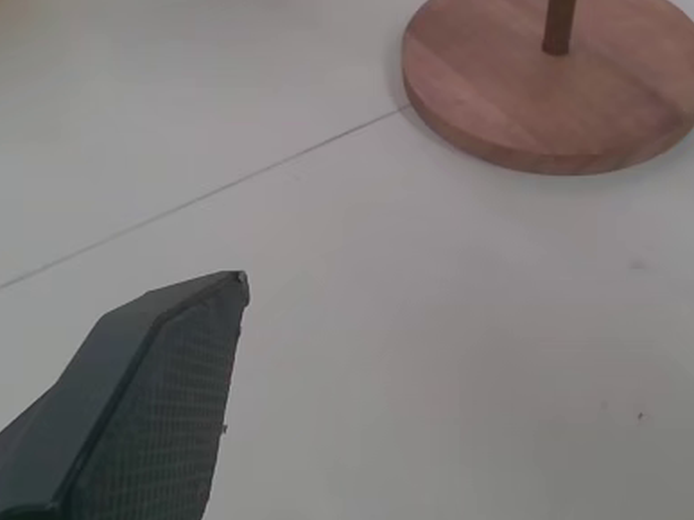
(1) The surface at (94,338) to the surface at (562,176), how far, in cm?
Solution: ~22.2 cm.
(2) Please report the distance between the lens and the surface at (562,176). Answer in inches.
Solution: ~10.5 in.
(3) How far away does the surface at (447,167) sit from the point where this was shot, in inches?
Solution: ~10.9 in.
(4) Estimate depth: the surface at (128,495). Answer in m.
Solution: ~0.068 m.
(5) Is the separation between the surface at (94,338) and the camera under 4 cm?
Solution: No.
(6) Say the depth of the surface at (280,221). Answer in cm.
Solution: ~26.7 cm.
